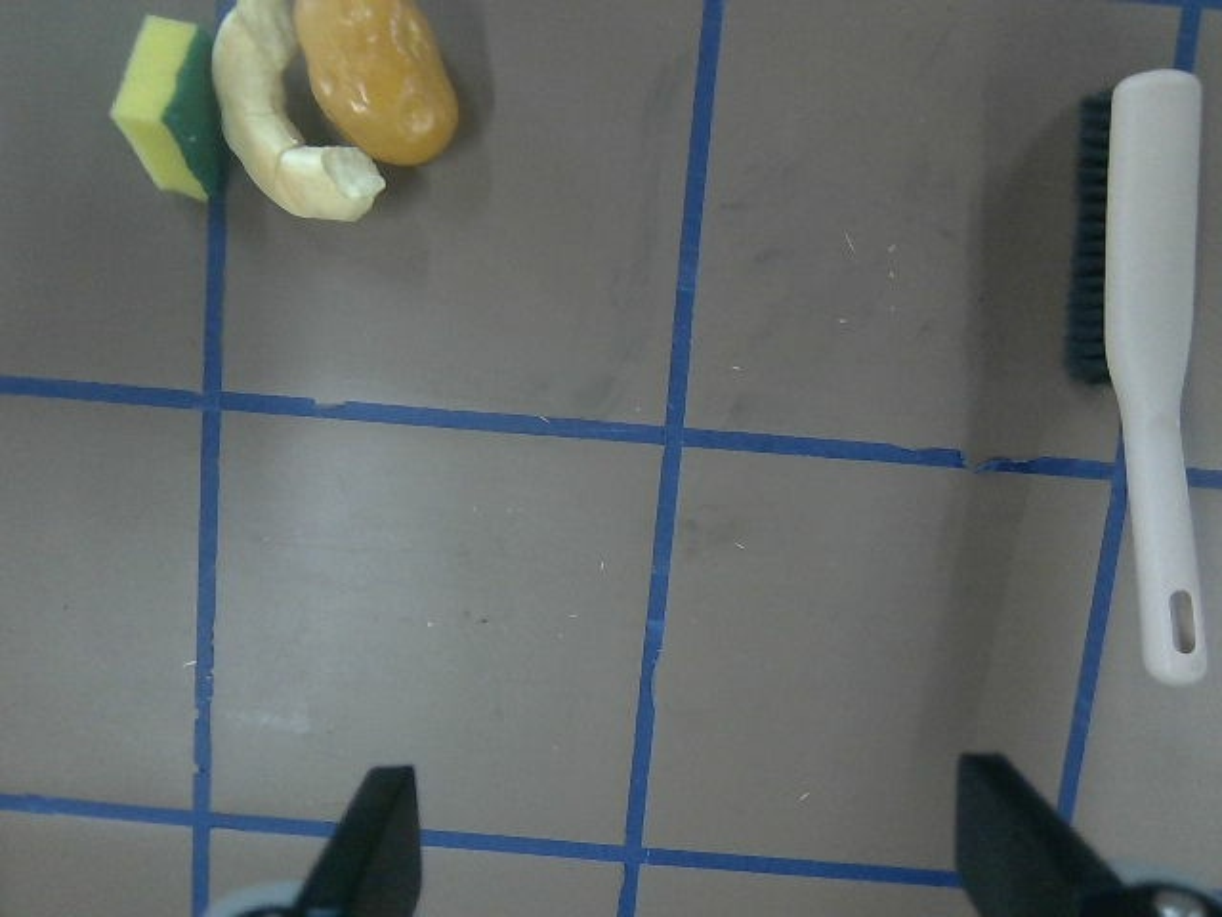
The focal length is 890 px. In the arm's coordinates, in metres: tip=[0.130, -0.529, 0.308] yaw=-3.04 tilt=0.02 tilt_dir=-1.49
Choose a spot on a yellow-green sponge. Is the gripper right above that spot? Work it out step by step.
Yellow-green sponge: at (163, 109)
Spot straight below the gripper: (642, 521)
Gap right in the picture ≈ -0.213 m
Gap up in the picture ≈ 0.203 m
Picture right, in the arm's axes = (cos(yaw), sin(yaw)) = (cos(-3.04), sin(-3.04)) = (-0.995, -0.101)
Picture up, in the arm's axes = (-sin(yaw), cos(yaw)) = (0.101, -0.995)
Move = gap right × picture right + gap up × picture up = -0.213 × (-0.995, -0.101) + 0.203 × (0.101, -0.995) = (0.232, -0.180) m
Goal = tip + move = (0.130, -0.529) + (0.232, -0.180) = (0.362, -0.709) m
Distance to move = √(0.232² + (-0.180)²) = 0.294 m
Lined up (within 0.02 m)? 0.294 ≥ 0.02, so no
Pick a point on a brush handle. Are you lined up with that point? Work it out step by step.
Brush handle: at (1156, 106)
Spot straight below the gripper: (642, 521)
Gap right in the picture ≈ 0.232 m
Gap up in the picture ≈ 0.191 m
Picture right, in the arm's axes = (cos(yaw), sin(yaw)) = (cos(-3.04), sin(-3.04)) = (-0.995, -0.101)
Picture up, in the arm's axes = (-sin(yaw), cos(yaw)) = (0.101, -0.995)
Move = gap right × picture right + gap up × picture up = 0.232 × (-0.995, -0.101) + 0.191 × (0.101, -0.995) = (-0.212, -0.213) m
Goal = tip + move = (0.130, -0.529) + (-0.212, -0.213) = (-0.082, -0.742) m
Distance to move = √((-0.212)² + (-0.213)²) = 0.301 m
Lined up (within 0.02 m)? 0.301 ≥ 0.02, so no
